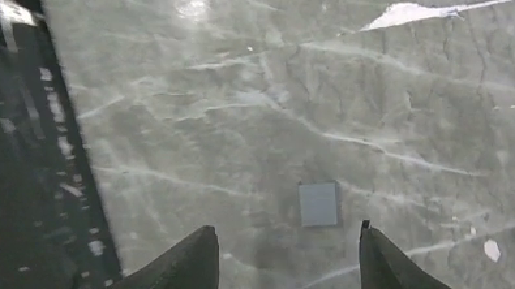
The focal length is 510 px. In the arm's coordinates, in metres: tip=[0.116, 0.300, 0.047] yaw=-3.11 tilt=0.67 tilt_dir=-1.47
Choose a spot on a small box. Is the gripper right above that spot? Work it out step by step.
Small box: pixel (317, 198)
Where the gripper would land: (295, 212)
Offset right in the image ~ 0.008 m
Offset up in the image ~ 0.006 m
Image right, in the arm's axes = (cos(yaw), sin(yaw)) = (cos(-3.11), sin(-3.11)) = (-1.000, -0.032)
Image up, in the arm's axes = (-sin(yaw), cos(yaw)) = (0.032, -1.000)
Move = offset right * image right + offset up * image up = 0.008 * (-1.000, -0.032) + 0.006 * (0.032, -1.000) = (-0.008, -0.006) m
New position = tip + move = (0.116, 0.300) + (-0.008, -0.006) = (0.108, 0.294) m
Length of the move = sqrt((-0.008)**2 + (-0.006)**2) = 0.010 m
Lined up (within 0.02 m)? 0.010 < 0.02, so yes
